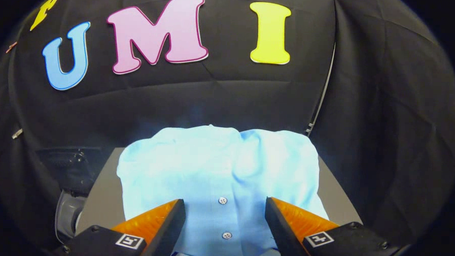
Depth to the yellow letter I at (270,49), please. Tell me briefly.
I'd say 20.4 inches.
